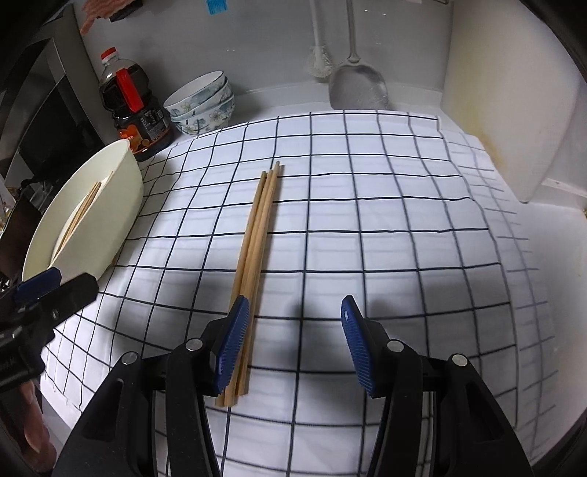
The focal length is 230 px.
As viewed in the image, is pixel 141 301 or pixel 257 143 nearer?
pixel 141 301

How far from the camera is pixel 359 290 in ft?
0.554

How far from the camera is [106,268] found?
0.689ft

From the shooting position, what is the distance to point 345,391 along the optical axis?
0.130m

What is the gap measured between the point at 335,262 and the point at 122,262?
250mm

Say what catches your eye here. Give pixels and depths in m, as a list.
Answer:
- loose chopsticks [257,235]: 0.204 m
- checked cloth [386,228]: 0.194 m

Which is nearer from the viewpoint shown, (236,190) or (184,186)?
(236,190)

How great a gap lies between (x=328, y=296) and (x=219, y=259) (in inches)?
4.08

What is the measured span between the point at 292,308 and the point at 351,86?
0.313 m

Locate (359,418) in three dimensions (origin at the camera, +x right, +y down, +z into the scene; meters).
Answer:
(0.044, 0.113, 0.116)

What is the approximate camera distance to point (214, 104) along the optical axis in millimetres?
286

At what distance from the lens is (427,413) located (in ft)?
0.349

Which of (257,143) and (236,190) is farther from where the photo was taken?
(257,143)

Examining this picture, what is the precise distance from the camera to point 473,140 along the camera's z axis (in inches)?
9.20

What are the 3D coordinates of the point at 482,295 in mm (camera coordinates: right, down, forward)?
(162, 39, 142)

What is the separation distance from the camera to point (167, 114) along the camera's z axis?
36.4 cm

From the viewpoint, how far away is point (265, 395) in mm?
135

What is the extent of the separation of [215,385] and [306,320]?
0.344 feet
